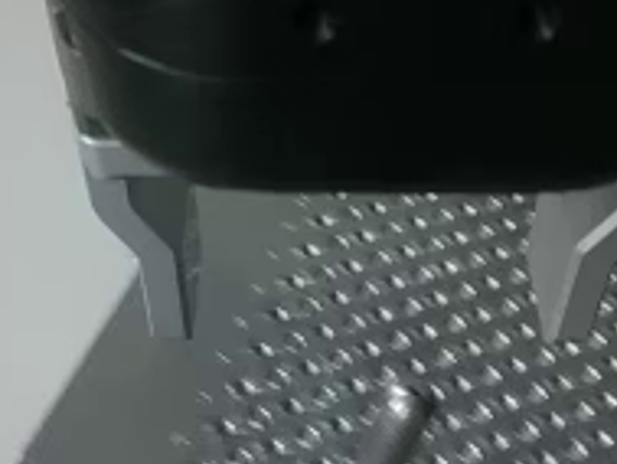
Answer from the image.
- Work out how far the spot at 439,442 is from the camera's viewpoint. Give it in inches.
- Estimated at 15.1 inches.
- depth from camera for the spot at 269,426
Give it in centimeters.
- The depth is 37.4 centimeters.
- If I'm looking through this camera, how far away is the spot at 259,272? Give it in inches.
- About 16.7 inches from the camera.
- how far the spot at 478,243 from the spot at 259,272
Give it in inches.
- 4.2 inches
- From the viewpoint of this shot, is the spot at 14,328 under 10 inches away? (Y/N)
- N
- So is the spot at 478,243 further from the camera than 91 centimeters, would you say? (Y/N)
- N
